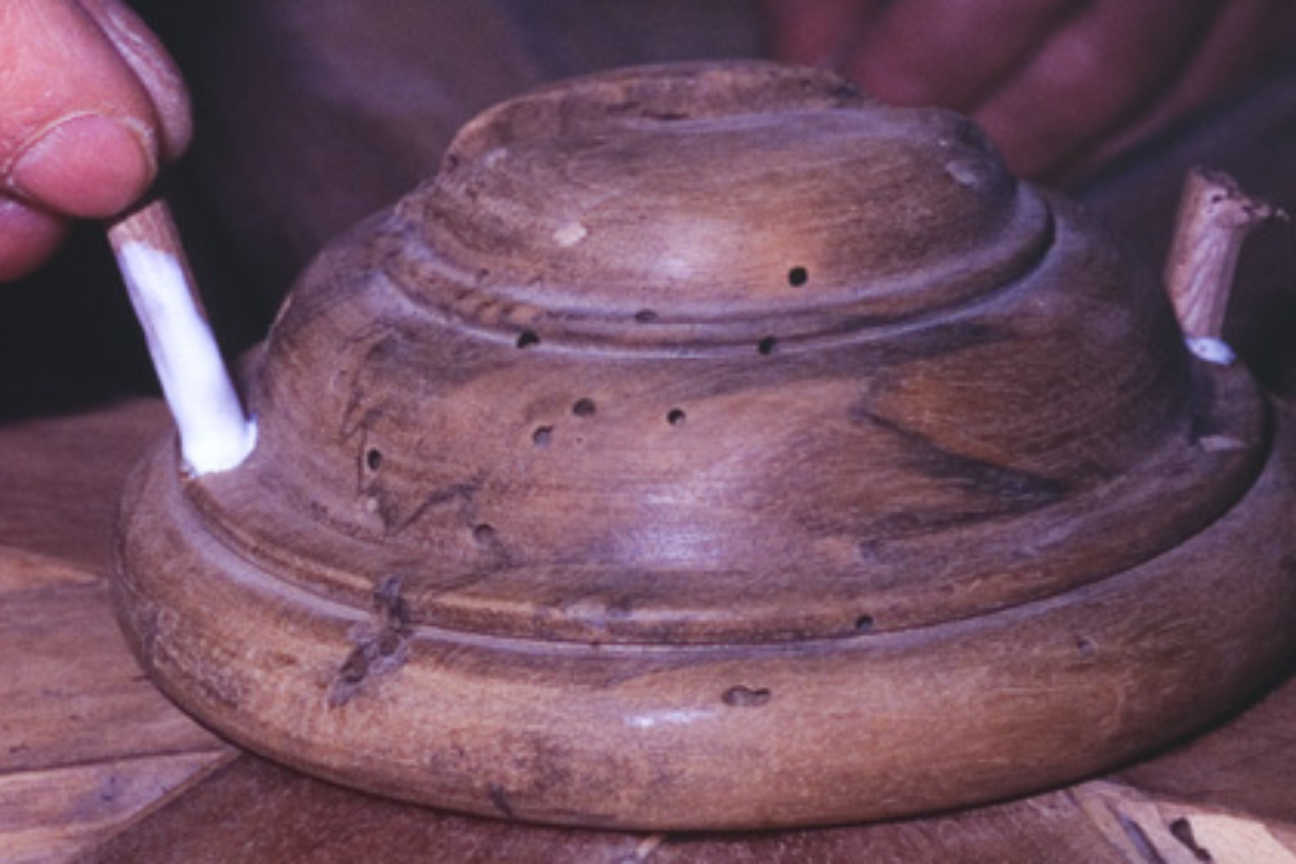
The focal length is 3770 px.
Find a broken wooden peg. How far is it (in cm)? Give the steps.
Position in the image: (1211, 257)
Edges: (1195, 353), (1223, 174)
Span in pixels = √((1223 - 1195)² + (353 - 174)²) = 181 px
Physical span ≈ 2.5 cm
Distance = focal length · physical span / span in pixels = 3770 · 2.5 / 181 = 52.1 cm
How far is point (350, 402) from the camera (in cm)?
47.8
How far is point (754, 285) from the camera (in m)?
0.463
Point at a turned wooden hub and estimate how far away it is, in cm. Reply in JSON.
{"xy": [729, 479], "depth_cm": 45.3}
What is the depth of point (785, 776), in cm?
44.3
